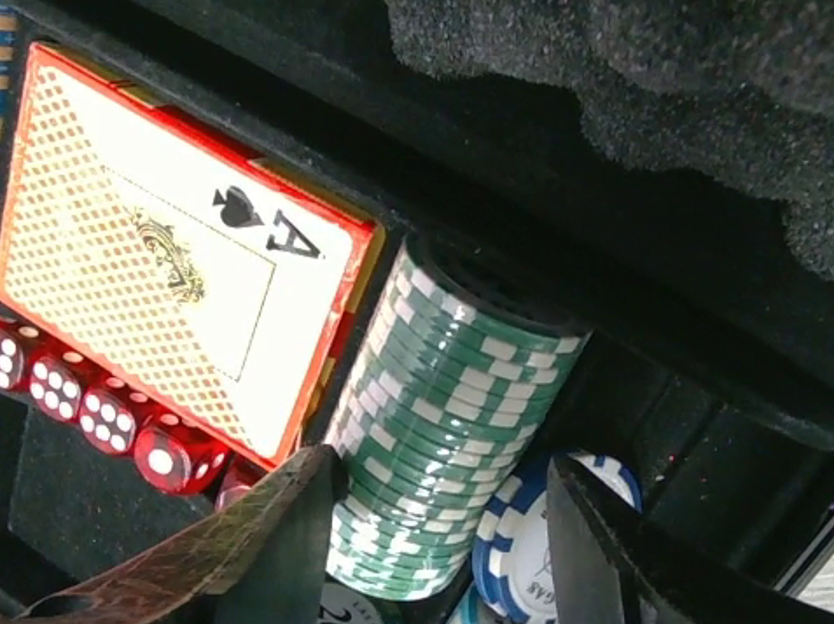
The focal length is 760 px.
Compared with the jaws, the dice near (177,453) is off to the left.
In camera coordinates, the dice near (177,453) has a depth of 188 millimeters.
